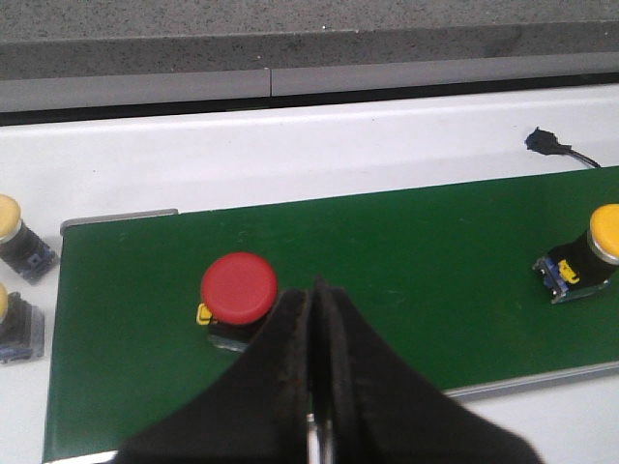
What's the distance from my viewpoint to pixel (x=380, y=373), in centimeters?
7.4 cm
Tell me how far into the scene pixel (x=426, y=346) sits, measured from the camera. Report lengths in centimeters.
30.0 cm
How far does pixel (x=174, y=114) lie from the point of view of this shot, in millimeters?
473 mm
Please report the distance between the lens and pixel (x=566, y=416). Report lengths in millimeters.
347 mm
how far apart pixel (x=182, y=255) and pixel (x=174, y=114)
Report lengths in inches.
8.0 in
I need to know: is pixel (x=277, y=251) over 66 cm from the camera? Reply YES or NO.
NO
